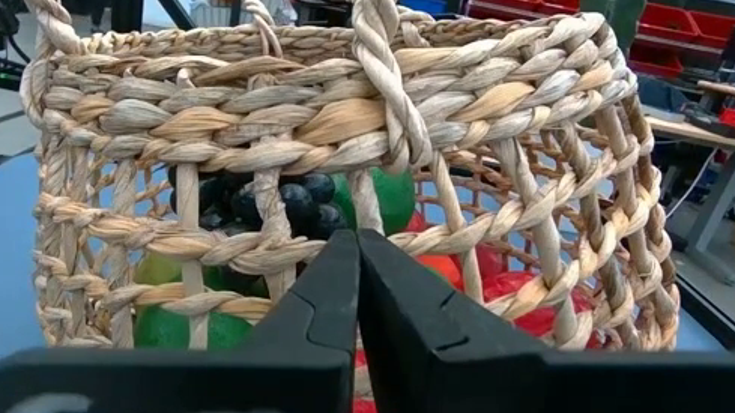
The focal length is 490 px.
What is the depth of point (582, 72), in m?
0.156
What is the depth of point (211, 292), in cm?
12.9
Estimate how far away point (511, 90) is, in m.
0.139
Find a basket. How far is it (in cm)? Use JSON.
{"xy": [259, 99], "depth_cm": 13.0}
